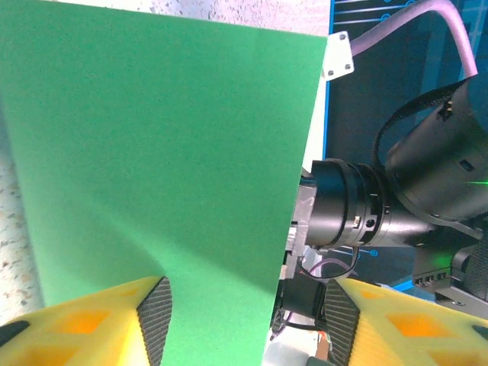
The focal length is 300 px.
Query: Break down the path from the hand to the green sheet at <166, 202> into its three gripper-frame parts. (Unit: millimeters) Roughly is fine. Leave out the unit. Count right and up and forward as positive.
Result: (-25, 27, 9)
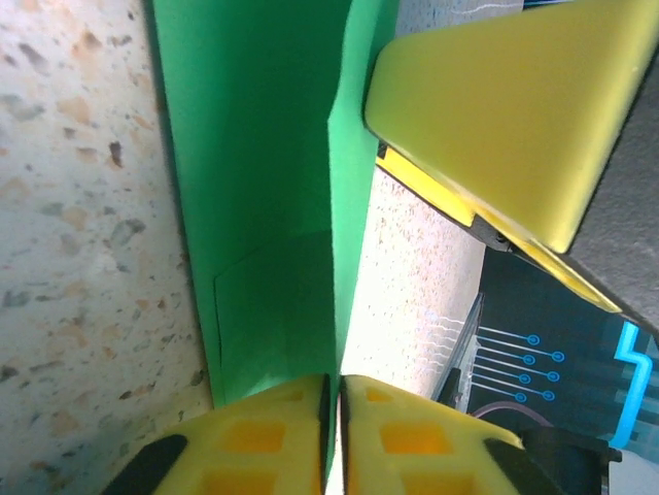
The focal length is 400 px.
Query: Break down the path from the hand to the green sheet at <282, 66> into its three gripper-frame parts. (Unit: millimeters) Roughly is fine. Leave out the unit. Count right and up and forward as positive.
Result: (-10, 69, 12)
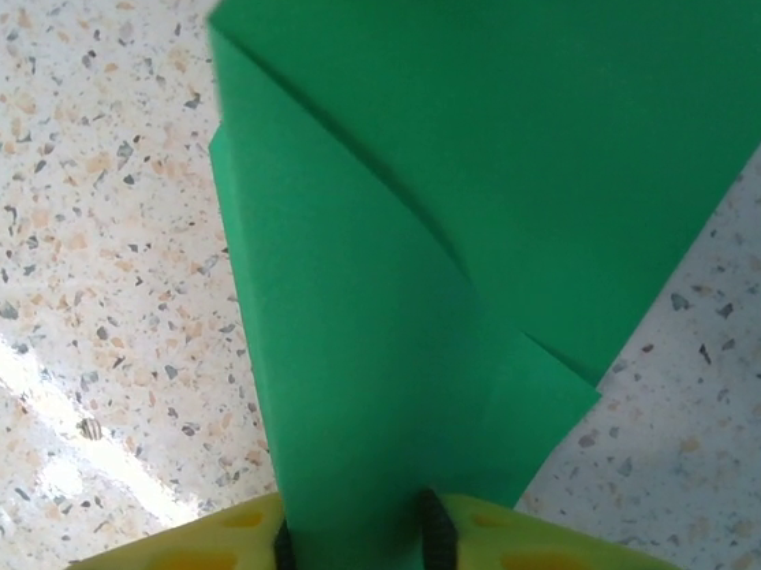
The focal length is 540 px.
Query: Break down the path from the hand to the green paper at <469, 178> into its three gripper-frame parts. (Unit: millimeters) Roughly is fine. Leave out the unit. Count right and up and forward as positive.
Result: (20, 52, 35)
